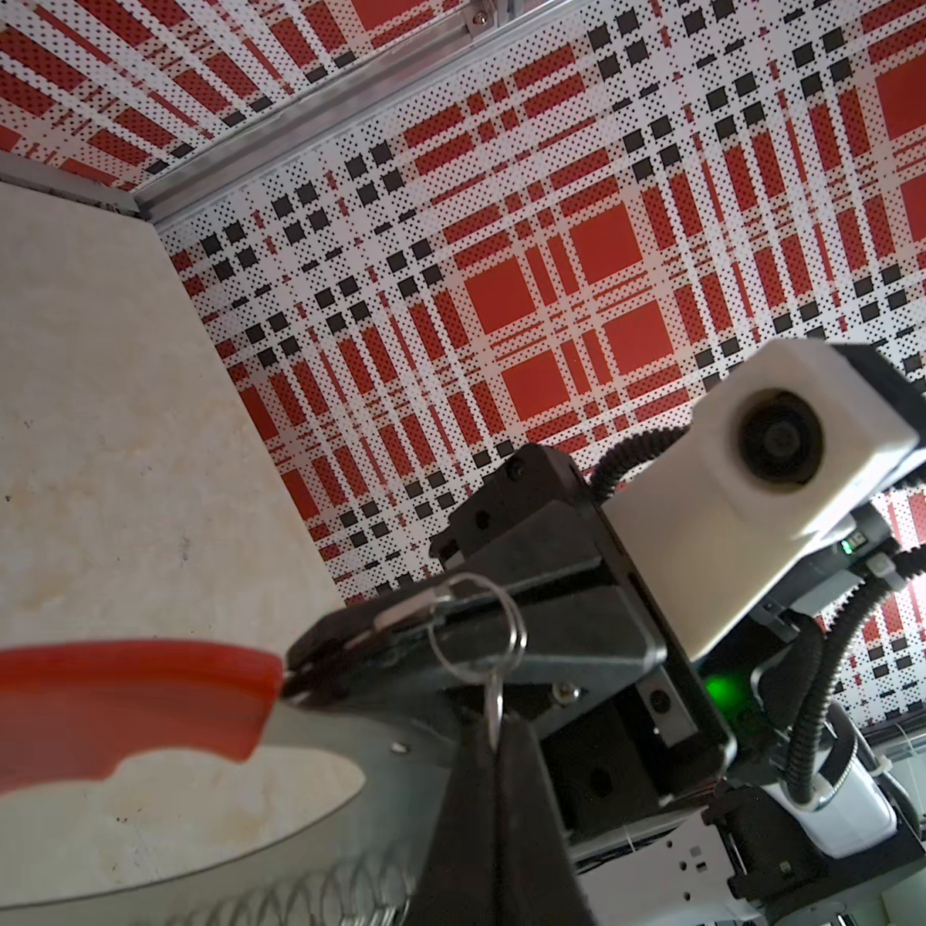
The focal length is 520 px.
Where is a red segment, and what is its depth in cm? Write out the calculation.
Position in the image: (606, 245)
Opposite edges: (578, 256), (632, 232)
Apparent size = √((632 - 578)² + (256 - 232)²) = 59 px
Real size ≈ 7.1 cm
Depth = focal length · real size / apparent size = 520 · 7.1 / 59 = 62.6 cm
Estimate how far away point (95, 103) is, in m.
0.465
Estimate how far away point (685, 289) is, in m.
0.644
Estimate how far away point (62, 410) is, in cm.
38.5
